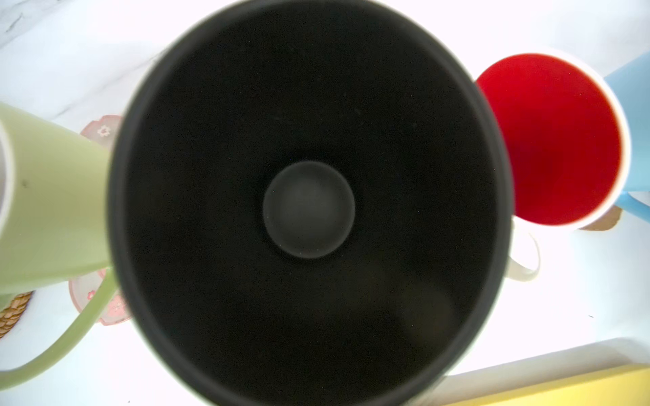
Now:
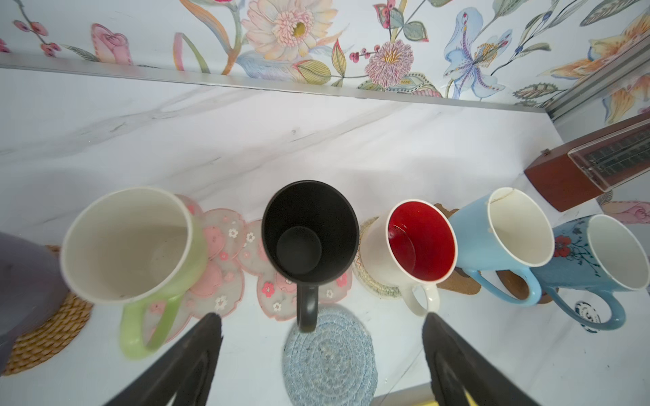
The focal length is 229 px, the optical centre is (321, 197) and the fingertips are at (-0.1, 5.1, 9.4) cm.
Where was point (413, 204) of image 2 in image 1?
[524, 65]
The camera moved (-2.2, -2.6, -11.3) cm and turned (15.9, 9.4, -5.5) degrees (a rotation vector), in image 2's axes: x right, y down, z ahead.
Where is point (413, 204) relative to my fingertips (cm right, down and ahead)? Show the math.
Same point in image 1: (524, 65)
Lens distortion: small, but non-square pixels can throw off triangulation
Estimated depth ≈ 26.1 cm
Right of the camera = (x − centre x) × depth / focal length = (413 − 321) × 26.1 / 229 = 10.5 cm
Down from the camera = (y − centre y) × depth / focal length = (204 − 197) × 26.1 / 229 = 0.8 cm
Offset = (right, down, depth) − fingertips = (10.5, 0.8, 26.1) − (-0.1, 5.1, 9.4) = (10.6, -4.3, 16.7) cm
Between the fingers? no
